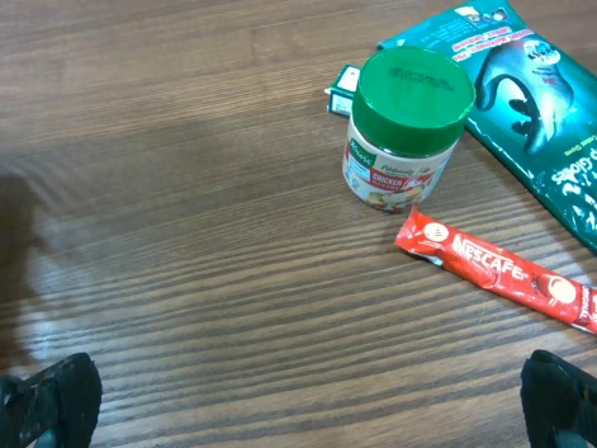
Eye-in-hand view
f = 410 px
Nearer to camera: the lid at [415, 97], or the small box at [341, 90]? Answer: the lid
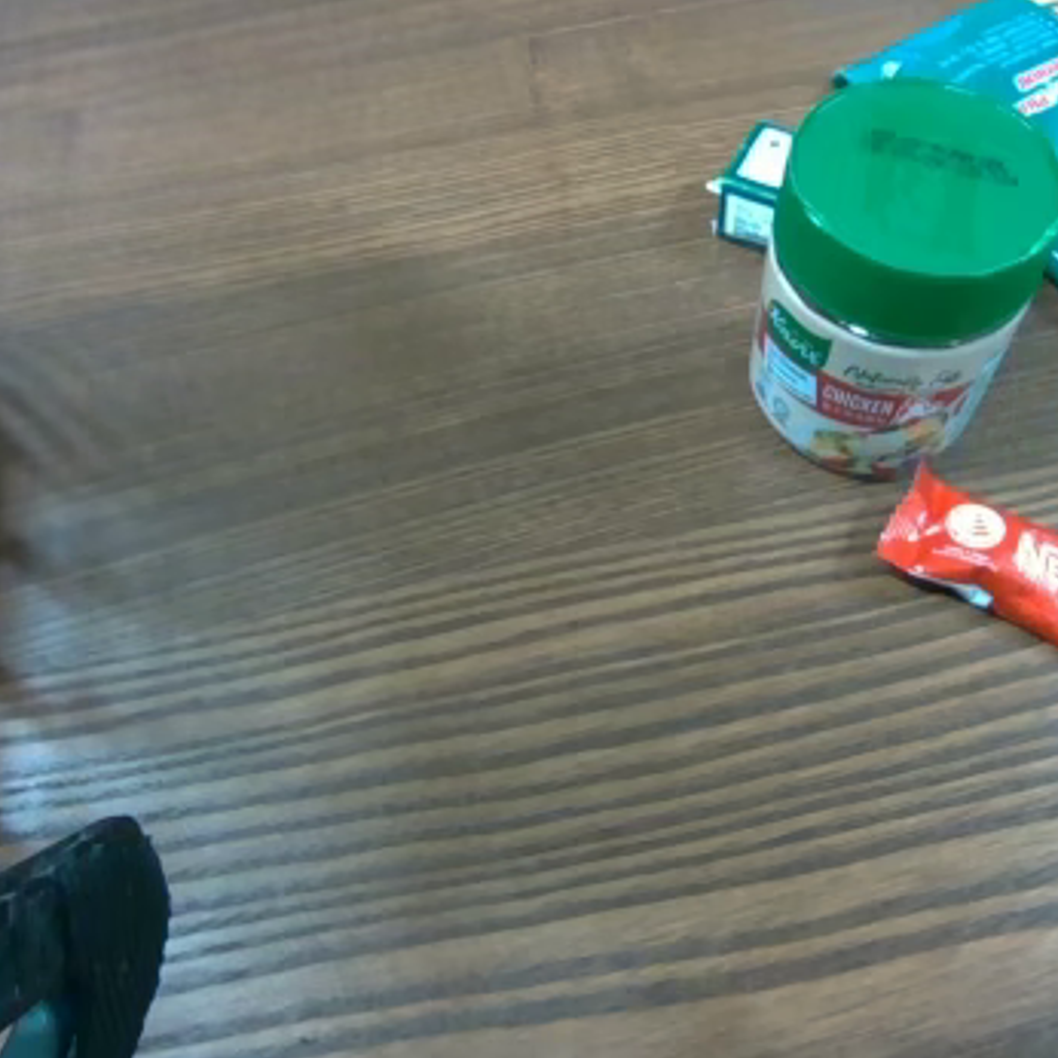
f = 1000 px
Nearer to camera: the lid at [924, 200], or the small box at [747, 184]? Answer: the lid
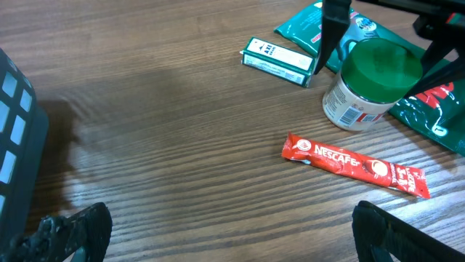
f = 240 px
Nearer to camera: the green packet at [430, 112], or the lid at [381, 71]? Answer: the lid
